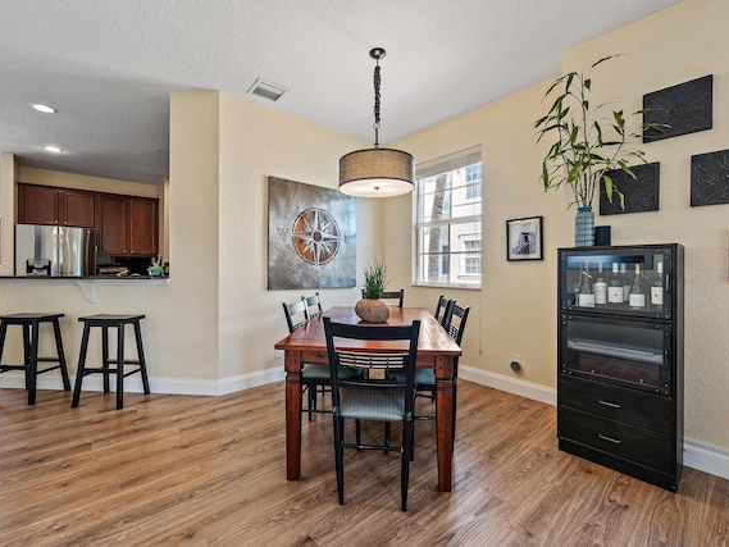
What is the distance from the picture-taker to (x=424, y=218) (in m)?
4.24

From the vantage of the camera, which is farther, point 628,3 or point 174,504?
point 628,3

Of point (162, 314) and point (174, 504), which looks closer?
point (174, 504)

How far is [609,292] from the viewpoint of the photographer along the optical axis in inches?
82.6

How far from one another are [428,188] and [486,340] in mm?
1910

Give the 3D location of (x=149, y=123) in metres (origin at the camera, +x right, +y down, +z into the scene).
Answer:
(-2.44, -1.69, 3.79)

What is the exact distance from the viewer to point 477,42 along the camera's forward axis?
8.10ft

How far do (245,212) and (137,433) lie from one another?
2023 millimetres

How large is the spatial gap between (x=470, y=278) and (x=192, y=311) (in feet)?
9.29

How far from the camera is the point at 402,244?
440cm

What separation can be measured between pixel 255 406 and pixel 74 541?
58.9 inches

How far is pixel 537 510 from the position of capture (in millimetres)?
1664

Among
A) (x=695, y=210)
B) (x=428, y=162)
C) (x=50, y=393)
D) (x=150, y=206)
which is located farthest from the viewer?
(x=150, y=206)

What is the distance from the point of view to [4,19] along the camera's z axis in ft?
7.06

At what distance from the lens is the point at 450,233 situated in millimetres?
3923

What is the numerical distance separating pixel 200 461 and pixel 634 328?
8.72 ft

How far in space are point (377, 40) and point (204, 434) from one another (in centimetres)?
304

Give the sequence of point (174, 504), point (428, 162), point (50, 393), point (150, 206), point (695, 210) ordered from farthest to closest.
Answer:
point (150, 206) > point (428, 162) > point (50, 393) > point (695, 210) > point (174, 504)

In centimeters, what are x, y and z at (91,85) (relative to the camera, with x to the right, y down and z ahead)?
(-242, -167, 296)

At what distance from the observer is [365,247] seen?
4.48 m

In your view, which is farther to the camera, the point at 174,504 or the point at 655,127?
the point at 655,127

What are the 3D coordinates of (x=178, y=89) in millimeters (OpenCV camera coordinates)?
(-1695, -1679, 3059)

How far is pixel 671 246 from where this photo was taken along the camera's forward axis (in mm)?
1851
